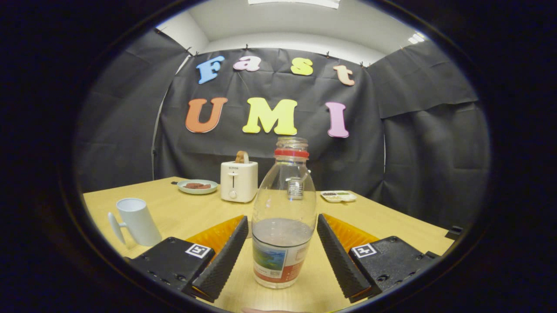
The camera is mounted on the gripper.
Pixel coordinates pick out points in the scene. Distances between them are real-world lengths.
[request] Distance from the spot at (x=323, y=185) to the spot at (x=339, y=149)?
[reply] 285 millimetres.
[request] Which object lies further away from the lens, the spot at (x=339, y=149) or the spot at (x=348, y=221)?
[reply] The spot at (x=339, y=149).
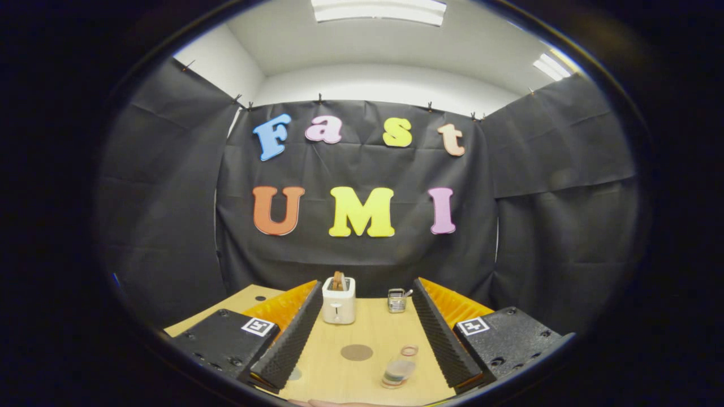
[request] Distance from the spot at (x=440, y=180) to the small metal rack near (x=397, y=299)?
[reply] 771 millimetres.
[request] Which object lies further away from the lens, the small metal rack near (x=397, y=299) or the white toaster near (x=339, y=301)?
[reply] The small metal rack.
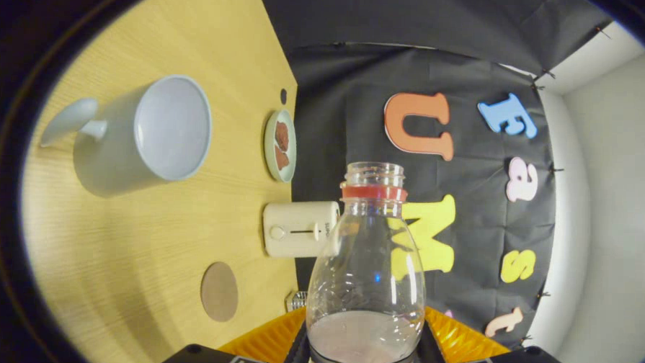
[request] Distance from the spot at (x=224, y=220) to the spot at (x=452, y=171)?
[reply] 814 millimetres.
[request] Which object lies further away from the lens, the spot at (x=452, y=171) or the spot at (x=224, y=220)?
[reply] The spot at (x=452, y=171).
